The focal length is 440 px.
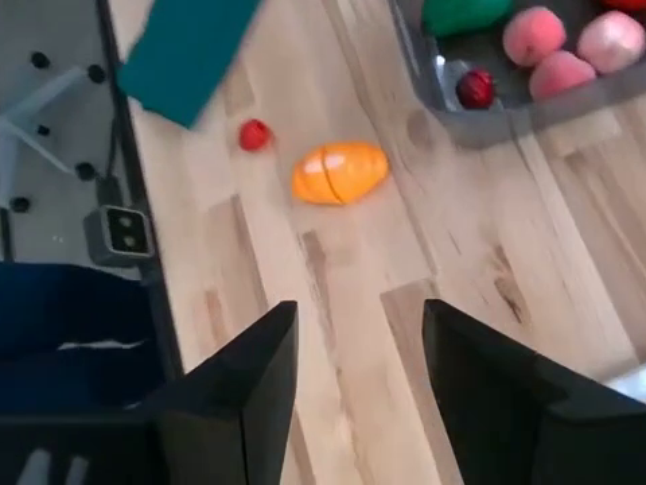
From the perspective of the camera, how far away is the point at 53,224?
1.71 m

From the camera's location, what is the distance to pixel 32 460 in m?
0.04

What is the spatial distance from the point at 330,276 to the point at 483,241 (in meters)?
0.11

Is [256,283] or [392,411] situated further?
[256,283]

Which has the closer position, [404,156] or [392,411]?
[392,411]

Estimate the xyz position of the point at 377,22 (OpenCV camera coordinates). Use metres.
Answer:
(0.042, -0.170, 0.336)

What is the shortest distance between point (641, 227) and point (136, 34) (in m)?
0.47

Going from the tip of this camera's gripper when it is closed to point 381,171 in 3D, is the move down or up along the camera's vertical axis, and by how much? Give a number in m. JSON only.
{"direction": "up", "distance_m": 0.068}

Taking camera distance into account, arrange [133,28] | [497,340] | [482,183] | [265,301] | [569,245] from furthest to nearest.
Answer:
[133,28]
[265,301]
[482,183]
[569,245]
[497,340]

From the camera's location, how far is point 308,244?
1.096 ft

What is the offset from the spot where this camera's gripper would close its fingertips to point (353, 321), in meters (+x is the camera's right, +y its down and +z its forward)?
(0.010, 0.037, 0.203)

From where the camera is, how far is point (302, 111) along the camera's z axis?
353 millimetres

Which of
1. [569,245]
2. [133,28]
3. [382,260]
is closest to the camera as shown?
[569,245]

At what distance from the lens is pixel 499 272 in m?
0.28

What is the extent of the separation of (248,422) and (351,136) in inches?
11.47

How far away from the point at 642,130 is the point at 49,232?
76.09 inches

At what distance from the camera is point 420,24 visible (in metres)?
0.31

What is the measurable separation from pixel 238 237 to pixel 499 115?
217mm

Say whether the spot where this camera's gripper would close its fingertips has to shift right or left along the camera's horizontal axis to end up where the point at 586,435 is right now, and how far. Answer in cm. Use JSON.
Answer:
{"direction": "right", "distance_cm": 1.9}

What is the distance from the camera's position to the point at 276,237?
0.35 meters

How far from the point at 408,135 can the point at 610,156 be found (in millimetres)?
126

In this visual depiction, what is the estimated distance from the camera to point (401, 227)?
1.008 feet

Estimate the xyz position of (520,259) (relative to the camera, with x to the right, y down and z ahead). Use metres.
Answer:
(0.124, 0.011, 0.273)

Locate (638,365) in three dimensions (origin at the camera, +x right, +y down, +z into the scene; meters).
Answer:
(0.177, 0.069, 0.241)

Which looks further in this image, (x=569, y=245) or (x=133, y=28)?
(x=133, y=28)

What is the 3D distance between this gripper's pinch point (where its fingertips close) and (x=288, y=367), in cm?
2.7

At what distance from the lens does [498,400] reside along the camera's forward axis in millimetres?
69
